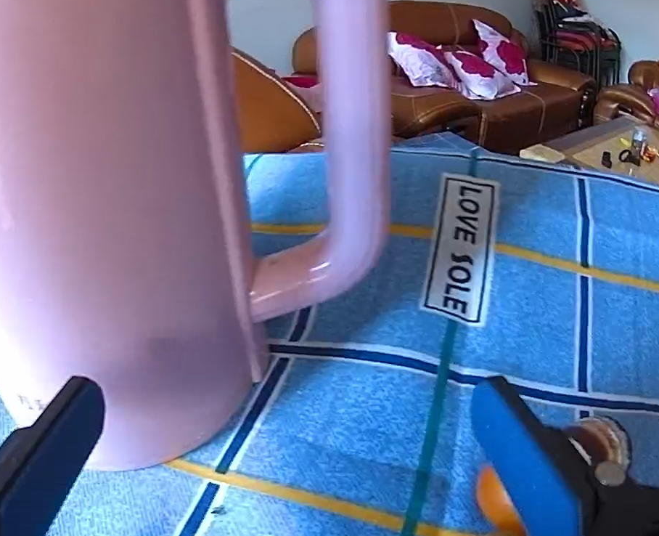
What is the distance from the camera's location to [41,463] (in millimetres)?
69

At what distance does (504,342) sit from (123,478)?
0.193 metres

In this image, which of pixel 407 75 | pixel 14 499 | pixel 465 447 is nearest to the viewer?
pixel 14 499

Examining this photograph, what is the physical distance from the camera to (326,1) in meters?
0.119

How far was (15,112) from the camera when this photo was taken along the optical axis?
0.086 metres

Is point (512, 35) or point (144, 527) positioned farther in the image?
point (512, 35)

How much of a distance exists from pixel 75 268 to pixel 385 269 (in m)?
0.168

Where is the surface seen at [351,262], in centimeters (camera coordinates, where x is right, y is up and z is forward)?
(0.9, 0.2, 17.4)

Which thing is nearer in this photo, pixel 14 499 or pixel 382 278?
pixel 14 499

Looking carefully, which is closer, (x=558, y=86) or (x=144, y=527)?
(x=144, y=527)

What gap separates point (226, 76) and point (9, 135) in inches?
2.83

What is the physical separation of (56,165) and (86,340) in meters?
0.059

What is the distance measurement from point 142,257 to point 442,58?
234.0cm

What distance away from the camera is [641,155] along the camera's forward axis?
1.394 m

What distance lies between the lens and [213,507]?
0.152 m

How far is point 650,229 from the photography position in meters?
0.238

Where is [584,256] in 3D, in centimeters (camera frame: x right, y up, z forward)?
(15.6, 0.6, 23.8)

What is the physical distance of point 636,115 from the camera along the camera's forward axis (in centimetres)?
249.9

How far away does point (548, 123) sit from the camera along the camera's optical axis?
2378 millimetres

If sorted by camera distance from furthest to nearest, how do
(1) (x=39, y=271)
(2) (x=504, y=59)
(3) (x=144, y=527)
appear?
(2) (x=504, y=59), (3) (x=144, y=527), (1) (x=39, y=271)

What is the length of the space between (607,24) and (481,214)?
4.333 metres

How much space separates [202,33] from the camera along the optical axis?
11.5cm

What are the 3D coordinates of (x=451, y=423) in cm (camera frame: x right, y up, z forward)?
(5.5, -6.9, 18.6)
